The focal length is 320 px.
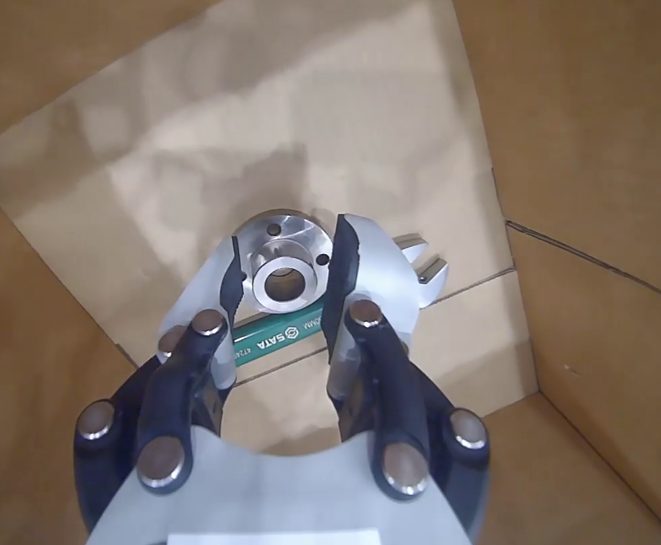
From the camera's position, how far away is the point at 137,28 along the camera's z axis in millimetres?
95

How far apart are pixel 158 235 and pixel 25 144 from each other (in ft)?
0.221

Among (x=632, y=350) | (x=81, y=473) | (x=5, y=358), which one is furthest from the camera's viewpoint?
(x=632, y=350)

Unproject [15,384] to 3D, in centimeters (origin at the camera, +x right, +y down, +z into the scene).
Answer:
(-11.9, 4.4, 10.7)

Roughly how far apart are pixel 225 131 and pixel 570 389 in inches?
9.43

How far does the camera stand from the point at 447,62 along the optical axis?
0.136 meters

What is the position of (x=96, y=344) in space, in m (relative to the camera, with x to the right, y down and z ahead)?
(-0.120, 0.038, 0.153)

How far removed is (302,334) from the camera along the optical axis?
0.178 meters

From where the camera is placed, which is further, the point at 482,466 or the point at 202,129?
the point at 202,129

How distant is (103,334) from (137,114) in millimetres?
114

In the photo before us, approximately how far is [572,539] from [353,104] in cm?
24.6

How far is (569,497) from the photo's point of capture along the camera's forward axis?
7.47 inches

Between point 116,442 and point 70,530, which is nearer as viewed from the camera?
point 116,442

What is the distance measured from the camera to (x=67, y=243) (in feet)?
0.446

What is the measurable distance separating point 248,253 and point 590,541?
0.228 m

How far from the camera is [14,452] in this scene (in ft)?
0.323

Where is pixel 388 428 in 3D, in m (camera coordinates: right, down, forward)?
(0.011, 0.031, 0.067)

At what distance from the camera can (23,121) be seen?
11.0cm

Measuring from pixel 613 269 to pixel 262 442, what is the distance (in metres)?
0.213

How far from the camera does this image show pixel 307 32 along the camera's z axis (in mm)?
120

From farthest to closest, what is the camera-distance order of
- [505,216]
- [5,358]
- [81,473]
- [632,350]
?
[505,216]
[632,350]
[5,358]
[81,473]

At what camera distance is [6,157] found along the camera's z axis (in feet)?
0.375
